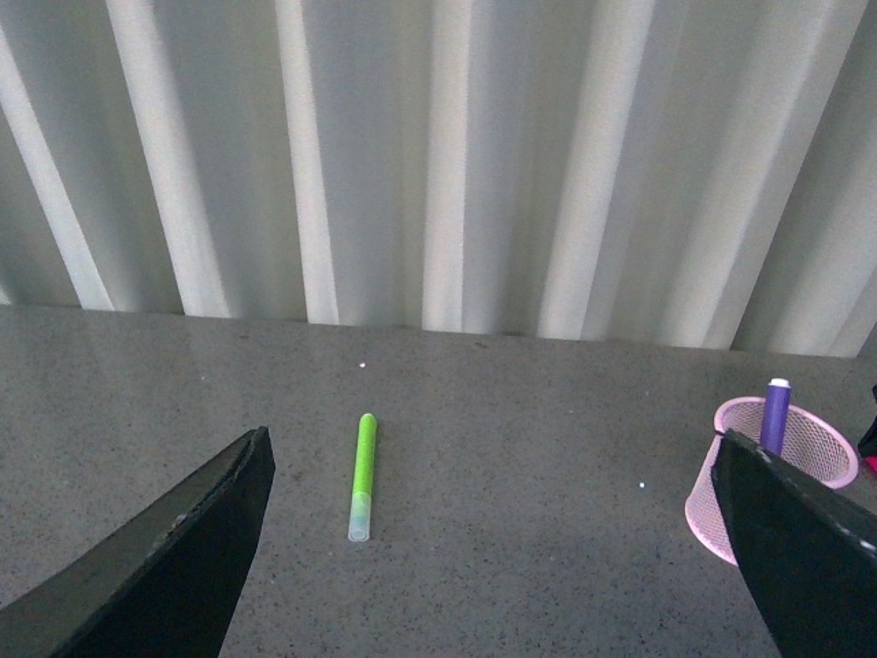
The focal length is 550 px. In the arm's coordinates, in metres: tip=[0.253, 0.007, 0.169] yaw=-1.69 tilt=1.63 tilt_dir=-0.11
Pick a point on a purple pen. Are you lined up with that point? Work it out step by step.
Purple pen: at (777, 390)
Spot straight below the gripper: below the image
Error right in the image ≈ 0.248 m
Error up in the image ≈ 0.261 m
Image right, in the arm's axes = (cos(yaw), sin(yaw)) = (cos(-1.69), sin(-1.69)) = (-0.119, -0.993)
Image up, in the arm's axes = (-sin(yaw), cos(yaw)) = (0.993, -0.119)
Move = error right × image right + error up × image up = 0.248 × (-0.119, -0.993) + 0.261 × (0.993, -0.119) = (0.230, -0.277) m
Goal = tip + move = (0.253, 0.007) + (0.230, -0.277) = (0.483, -0.270) m
Length of the move = √(0.230² + (-0.277)²) = 0.360 m
Lined up (within 0.02 m)? 0.360 ≥ 0.02, so no
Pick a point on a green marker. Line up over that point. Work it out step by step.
Green marker: at (361, 503)
Spot straight below the gripper: below the image
Error right in the image ≈ -0.062 m
Error up in the image ≈ 0.244 m
Image right, in the arm's axes = (cos(yaw), sin(yaw)) = (cos(-1.69), sin(-1.69)) = (-0.119, -0.993)
Image up, in the arm's axes = (-sin(yaw), cos(yaw)) = (0.993, -0.119)
Move = error right × image right + error up × image up = -0.062 × (-0.119, -0.993) + 0.244 × (0.993, -0.119) = (0.250, 0.033) m
Goal = tip + move = (0.253, 0.007) + (0.250, 0.033) = (0.503, 0.040) m
Length of the move = √(0.250² + 0.033²) = 0.252 m
Lined up to begin with (within 0.02 m)? 0.252 ≥ 0.02, so no
